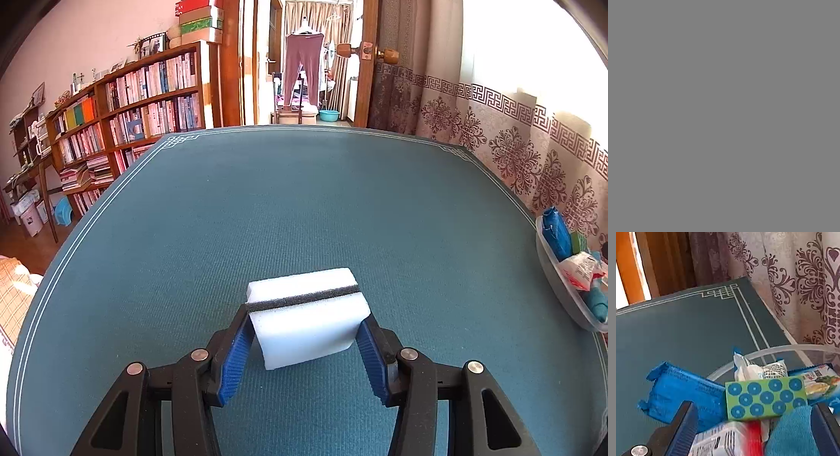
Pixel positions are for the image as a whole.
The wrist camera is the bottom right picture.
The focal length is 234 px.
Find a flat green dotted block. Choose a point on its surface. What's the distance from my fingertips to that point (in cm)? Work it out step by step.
Where the fingertips would meet: pixel (754, 407), depth ≈ 12.9 cm
Flat green dotted block: pixel (766, 397), depth ≈ 16.5 cm
Forward = object depth - fingertip depth = 16.5 - 12.9 = 3.6 cm
Right of the fingertips ≈ 0.9 cm
Down from the fingertips ≈ 0.2 cm
Total distance = √(forward² + right² + down²) = √(3.6² + 0.9² + 0.2²) = 3.7 cm
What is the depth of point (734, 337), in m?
0.36
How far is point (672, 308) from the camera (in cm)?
47.5
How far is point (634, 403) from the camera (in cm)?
26.0
